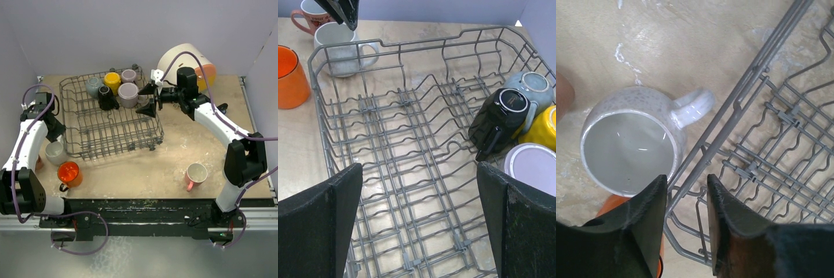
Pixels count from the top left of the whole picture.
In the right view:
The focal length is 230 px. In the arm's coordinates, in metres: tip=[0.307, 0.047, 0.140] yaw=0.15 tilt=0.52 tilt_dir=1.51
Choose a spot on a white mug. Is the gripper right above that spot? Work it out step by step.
White mug: at (630, 141)
Going straight down, the gripper lands at: (683, 155)
Error right in the image ≈ -0.058 m
Error up in the image ≈ -0.015 m (measured in the arm's xy plane; from this camera angle, the point appears above the landing spot)
Image right, in the arm's axes = (cos(yaw), sin(yaw)) = (cos(0.15), sin(0.15)) = (0.989, 0.149)
Image up, in the arm's axes = (-sin(yaw), cos(yaw)) = (-0.149, 0.989)
Move = error right · image right + error up · image up = -0.058 · (0.989, 0.149) + (-0.015) · (-0.149, 0.989) = (-0.055, -0.023) m
Target = tip + move = (0.307, 0.047) + (-0.055, -0.023) = (0.252, 0.024) m
Length of the move = √((-0.055)² + (-0.023)²) = 0.060 m
Lined up (within 0.02 m)? 0.060 ≥ 0.02, so no
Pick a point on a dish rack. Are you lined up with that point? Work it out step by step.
Dish rack: at (756, 75)
Going straight down, the gripper lands at: (683, 155)
Error right in the image ≈ 0.056 m
Error up in the image ≈ 0.064 m
Image right, in the arm's axes = (cos(yaw), sin(yaw)) = (cos(0.15), sin(0.15)) = (0.989, 0.149)
Image up, in the arm's axes = (-sin(yaw), cos(yaw)) = (-0.149, 0.989)
Move = error right · image right + error up · image up = 0.056 · (0.989, 0.149) + 0.064 · (-0.149, 0.989) = (0.046, 0.072) m
Target = tip + move = (0.307, 0.047) + (0.046, 0.072) = (0.353, 0.119) m
Length of the move = √(0.046² + 0.072²) = 0.085 m
Lined up (within 0.02 m)? 0.085 ≥ 0.02, so no
